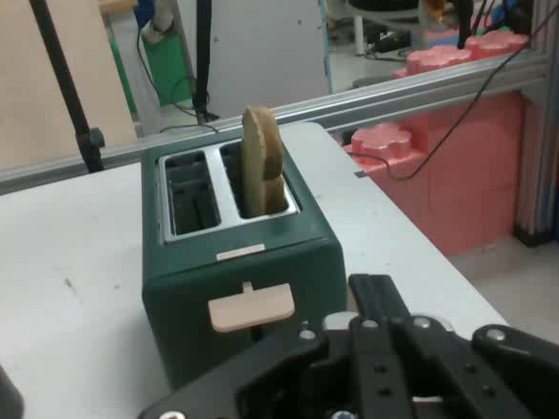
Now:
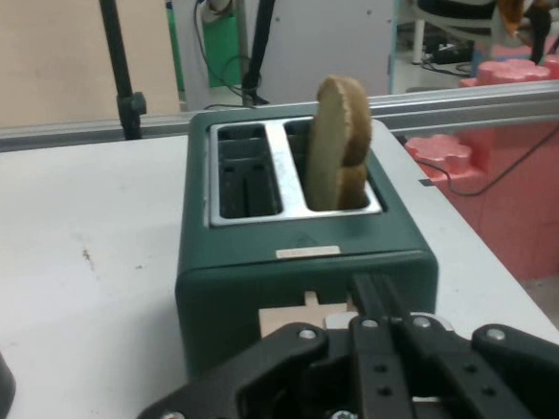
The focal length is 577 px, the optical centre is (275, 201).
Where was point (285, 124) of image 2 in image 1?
[221, 148]
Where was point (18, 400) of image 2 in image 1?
[28, 414]
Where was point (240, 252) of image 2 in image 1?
[189, 259]
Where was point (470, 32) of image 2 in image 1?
[401, 22]
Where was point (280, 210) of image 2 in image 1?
[220, 222]
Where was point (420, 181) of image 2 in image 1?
[355, 173]
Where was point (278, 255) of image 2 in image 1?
[218, 258]
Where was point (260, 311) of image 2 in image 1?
[209, 303]
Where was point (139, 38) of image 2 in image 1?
[88, 76]
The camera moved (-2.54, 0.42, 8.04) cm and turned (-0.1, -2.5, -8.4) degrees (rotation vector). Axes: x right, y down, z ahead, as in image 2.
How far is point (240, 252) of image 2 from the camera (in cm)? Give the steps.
In image 1: (189, 259)
Lens distortion: small
Corrected for the turn = (189, 259) rotated by (0.1, 2.5, 8.4) degrees = (207, 246)
Parallax in x = 207 - 240 = -33 px
Pixels from centre = 207 - 275 = -68 px
Depth = (focal length * move right - pixels from centre * move ahead) / parallax = (577 * (-2.54) - (-68) * 8.04) / (-33) = (-1465.58 - (-546.72)) / (-33) = -918.86 / (-33) = 27.8 cm
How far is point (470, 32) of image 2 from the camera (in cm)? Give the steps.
In image 1: (401, 22)
Lens distortion: small
Corrected for the turn = (401, 22) rotated by (0.1, 2.5, 8.4) degrees = (453, 41)
Parallax in x = 453 - 470 = -17 px
Pixels from centre = 453 - 275 = 178 px
Depth = (focal length * move right - pixels from centre * move ahead) / parallax = (577 * (-2.54) - 178 * 8.04) / (-17) = (-1465.58 - 1431.12) / (-17) = -2896.7 / (-17) = 170.4 cm
